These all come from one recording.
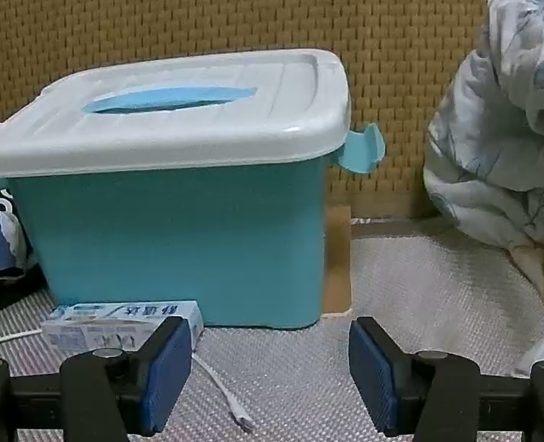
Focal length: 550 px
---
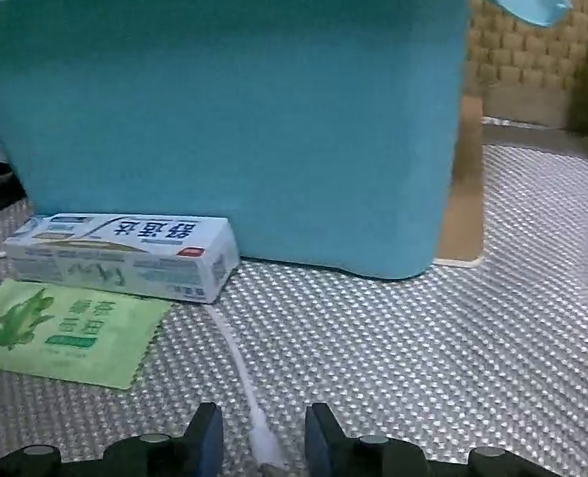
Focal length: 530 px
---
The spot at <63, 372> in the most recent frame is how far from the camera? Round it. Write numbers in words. twenty centimetres
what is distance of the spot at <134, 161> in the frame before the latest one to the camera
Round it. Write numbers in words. thirty-two centimetres
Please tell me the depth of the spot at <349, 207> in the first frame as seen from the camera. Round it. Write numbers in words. fifty-seven centimetres
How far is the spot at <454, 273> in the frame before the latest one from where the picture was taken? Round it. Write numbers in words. forty-four centimetres
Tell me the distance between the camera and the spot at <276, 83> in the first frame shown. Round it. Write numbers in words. forty centimetres
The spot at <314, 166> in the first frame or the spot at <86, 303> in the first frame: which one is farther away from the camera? the spot at <86, 303> in the first frame
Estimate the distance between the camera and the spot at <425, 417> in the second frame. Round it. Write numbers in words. seventeen centimetres
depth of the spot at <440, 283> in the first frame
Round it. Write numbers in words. forty-three centimetres
